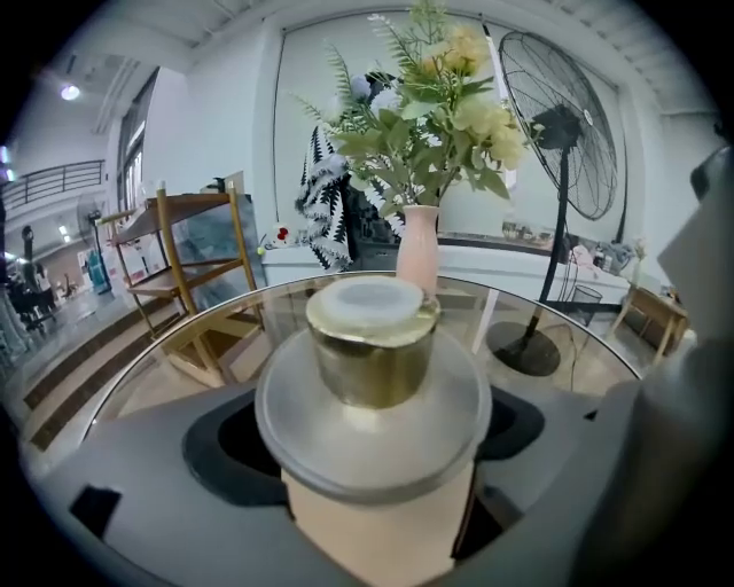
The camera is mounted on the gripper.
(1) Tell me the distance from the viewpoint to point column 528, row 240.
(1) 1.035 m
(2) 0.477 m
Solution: (1)
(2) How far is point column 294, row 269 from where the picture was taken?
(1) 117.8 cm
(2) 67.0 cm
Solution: (1)
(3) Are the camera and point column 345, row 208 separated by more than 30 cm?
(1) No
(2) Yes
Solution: (2)
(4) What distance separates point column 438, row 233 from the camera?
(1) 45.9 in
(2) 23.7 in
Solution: (1)
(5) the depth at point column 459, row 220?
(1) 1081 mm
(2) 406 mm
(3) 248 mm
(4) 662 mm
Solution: (1)
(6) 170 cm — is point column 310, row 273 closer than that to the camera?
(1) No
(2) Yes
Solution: (2)
